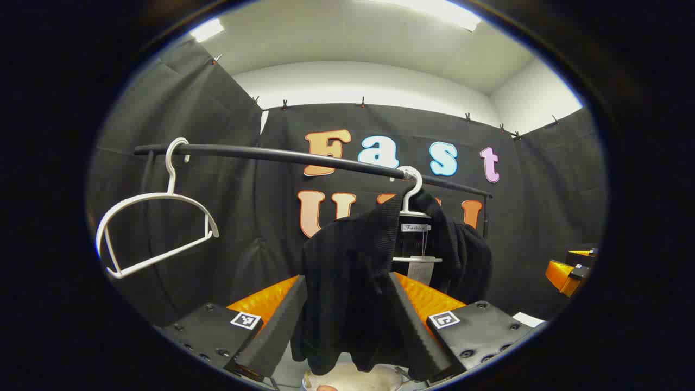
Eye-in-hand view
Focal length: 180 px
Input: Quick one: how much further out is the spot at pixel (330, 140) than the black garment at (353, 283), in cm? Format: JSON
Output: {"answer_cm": 75.8}
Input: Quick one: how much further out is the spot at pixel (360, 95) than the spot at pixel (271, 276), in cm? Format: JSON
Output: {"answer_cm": 20.9}
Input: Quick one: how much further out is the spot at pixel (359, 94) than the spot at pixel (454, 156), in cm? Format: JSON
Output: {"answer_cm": 18.8}
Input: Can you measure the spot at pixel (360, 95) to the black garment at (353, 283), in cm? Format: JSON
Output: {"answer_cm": 137.5}
